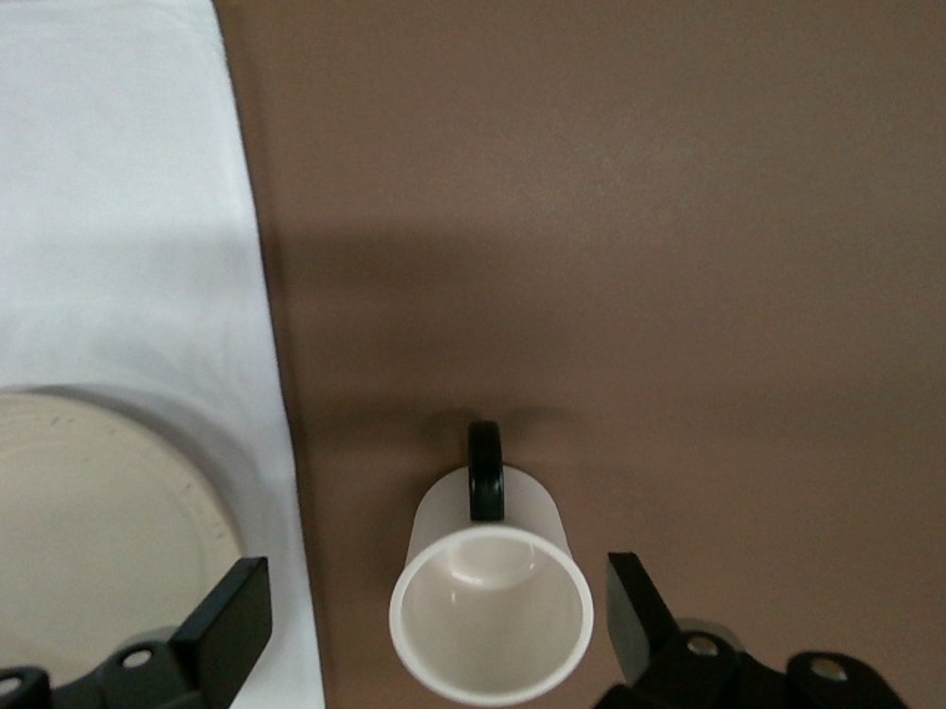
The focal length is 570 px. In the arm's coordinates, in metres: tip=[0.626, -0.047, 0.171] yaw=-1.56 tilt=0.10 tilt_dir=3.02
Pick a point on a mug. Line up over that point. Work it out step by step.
Mug: pixel (491, 613)
Going straight down, the gripper lands at: (459, 393)
Error right in the image ≈ 0.018 m
Error up in the image ≈ -0.129 m
Image right, in the arm's axes = (cos(yaw), sin(yaw)) = (cos(-1.56), sin(-1.56)) = (0.011, -1.000)
Image up, in the arm's axes = (-sin(yaw), cos(yaw)) = (1.000, 0.011)
Move = error right × image right + error up × image up = 0.018 × (0.011, -1.000) + (-0.129) × (1.000, 0.011) = (-0.129, -0.019) m
New position = tip + move = (0.626, -0.047) + (-0.129, -0.019) = (0.497, -0.066) m
Length of the move = √((-0.129)² + (-0.019)²) = 0.130 m
Already lined up (within 0.02 m)? 0.130 ≥ 0.02, so no
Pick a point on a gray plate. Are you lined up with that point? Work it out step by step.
Gray plate: pixel (89, 519)
Going straight down, the gripper lands at: (459, 393)
Error right in the image ≈ -0.227 m
Error up in the image ≈ -0.075 m
Image right, in the arm's axes = (cos(yaw), sin(yaw)) = (cos(-1.56), sin(-1.56)) = (0.011, -1.000)
Image up, in the arm's axes = (-sin(yaw), cos(yaw)) = (1.000, 0.011)
Move = error right × image right + error up × image up = -0.227 × (0.011, -1.000) + (-0.075) × (1.000, 0.011) = (-0.077, 0.226) m
New position = tip + move = (0.626, -0.047) + (-0.077, 0.226) = (0.549, 0.179) m
Length of the move = √((-0.077)² + 0.226²) = 0.239 m
Lined up (within 0.02 m)? 0.239 ≥ 0.02, so no
